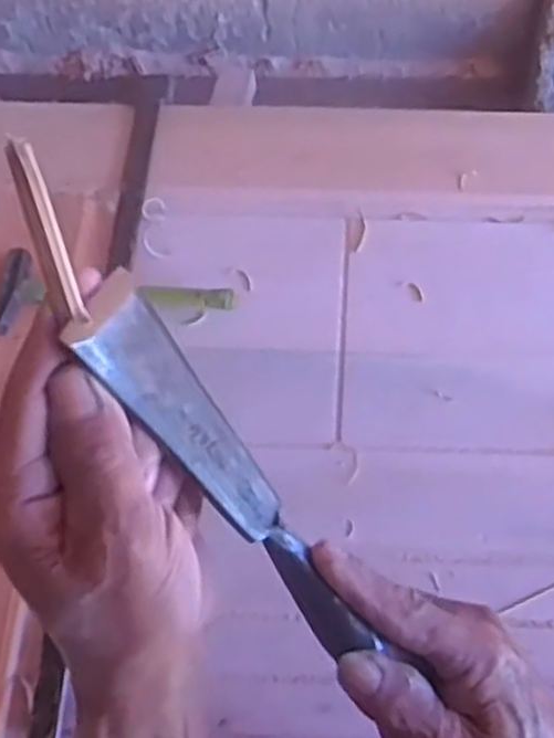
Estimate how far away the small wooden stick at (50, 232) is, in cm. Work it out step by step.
Opposite edges: (13, 138), (72, 320)
True span: about 6.3 cm
Span in pixels = sqrt((72 - 13)^2 + (320 - 138)^2) = 191 px
Focal length: about 850 px
Distance from the camera = focal length * true span / span in pixels = 850 * 6.3 / 191 = 28.0 cm
